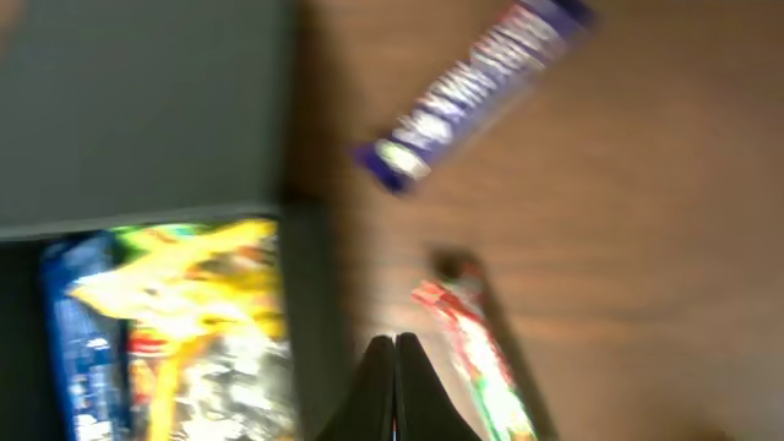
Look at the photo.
(1) Which side of the image centre has room free of the blue wrapper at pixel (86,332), right or left?
Solution: right
(2) When laying out callouts, which side of the lid, right or left, is farther from the gripper?
Solution: left
